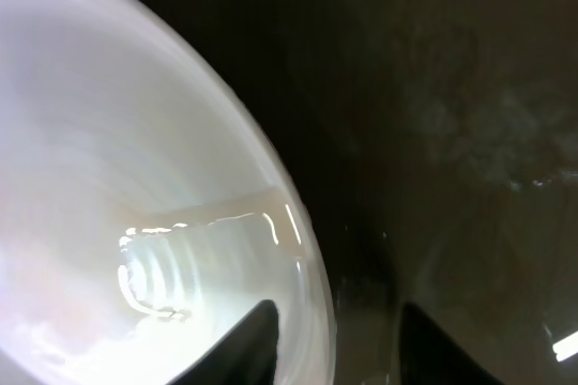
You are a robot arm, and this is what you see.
the tray seen at (136, 193) side relative to gripper (left/right)	Left.
the plate seen at (124, 160) side relative to gripper (left/right)	Left.
remaining end effector advance to the plate seen at (124, 160)	3.0 cm.
